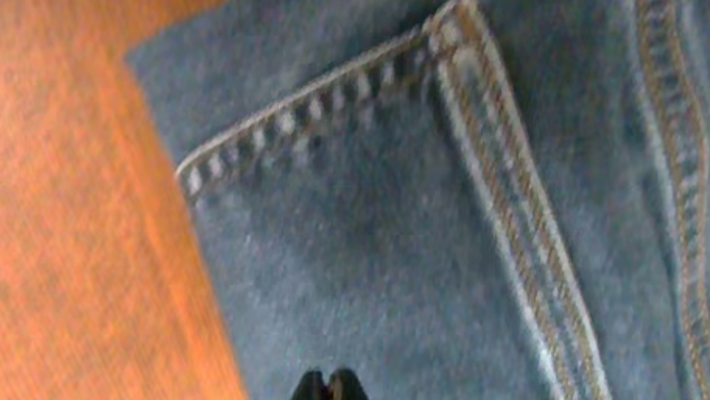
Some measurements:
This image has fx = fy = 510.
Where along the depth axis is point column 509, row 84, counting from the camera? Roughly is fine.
17 cm
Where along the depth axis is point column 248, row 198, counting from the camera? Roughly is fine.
16 cm
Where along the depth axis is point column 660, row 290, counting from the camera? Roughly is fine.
18 cm
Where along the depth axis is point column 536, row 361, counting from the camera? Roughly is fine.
18 cm
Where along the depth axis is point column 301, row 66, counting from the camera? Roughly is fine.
16 cm
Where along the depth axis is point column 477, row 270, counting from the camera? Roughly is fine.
17 cm
